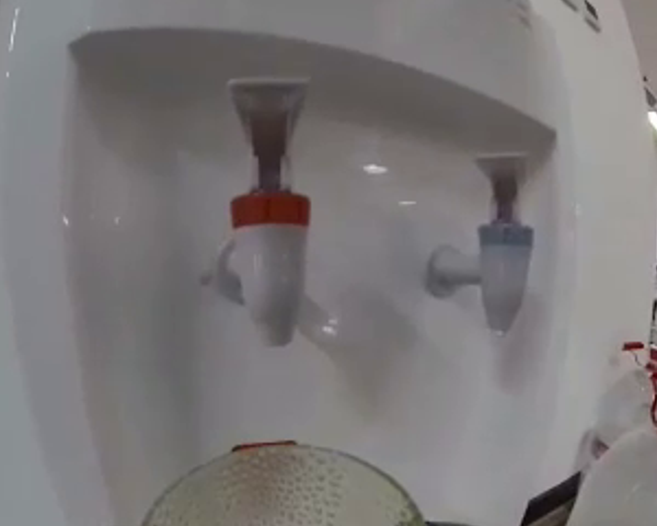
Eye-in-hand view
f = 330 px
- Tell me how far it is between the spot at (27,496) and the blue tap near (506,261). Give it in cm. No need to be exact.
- Close to 27 cm.
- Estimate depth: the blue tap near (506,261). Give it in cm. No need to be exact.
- Approximately 15 cm.
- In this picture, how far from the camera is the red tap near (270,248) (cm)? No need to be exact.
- It's about 10 cm away.
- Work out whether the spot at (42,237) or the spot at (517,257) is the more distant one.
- the spot at (517,257)
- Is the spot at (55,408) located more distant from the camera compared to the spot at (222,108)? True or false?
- False.
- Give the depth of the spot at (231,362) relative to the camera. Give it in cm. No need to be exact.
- Somewhere near 14 cm.
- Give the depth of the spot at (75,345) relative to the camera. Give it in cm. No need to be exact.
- Approximately 10 cm.
